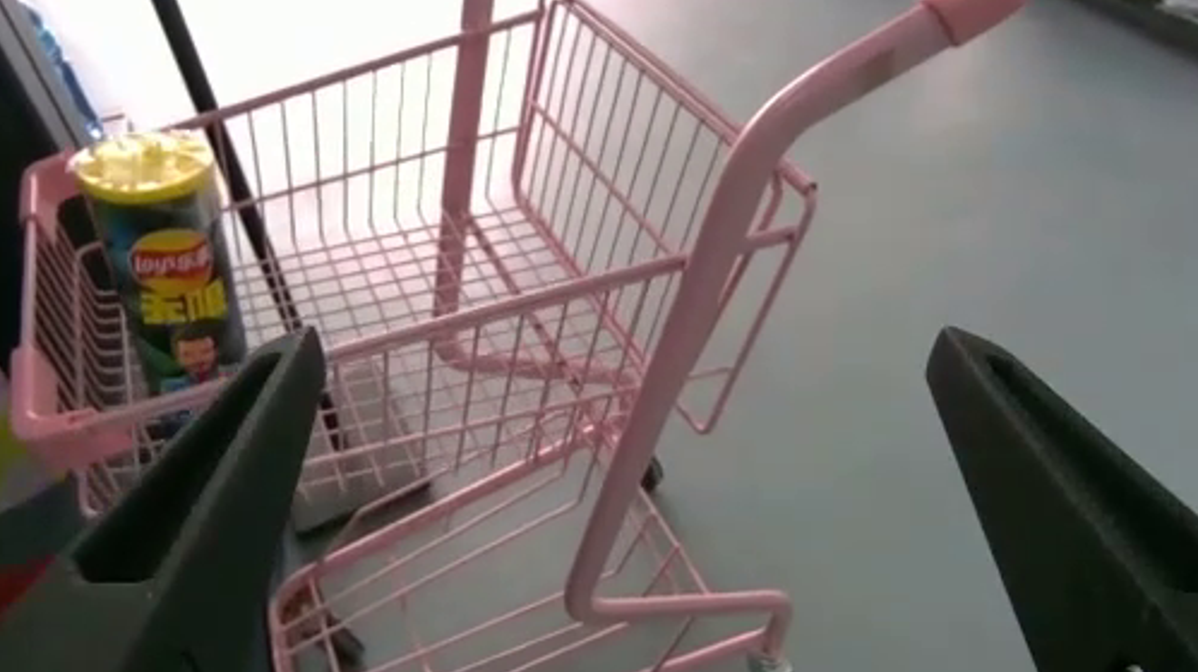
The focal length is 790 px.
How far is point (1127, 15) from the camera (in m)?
2.47
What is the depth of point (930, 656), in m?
1.10
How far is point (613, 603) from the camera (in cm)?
74.6
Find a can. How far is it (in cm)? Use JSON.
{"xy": [145, 169], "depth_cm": 42.8}
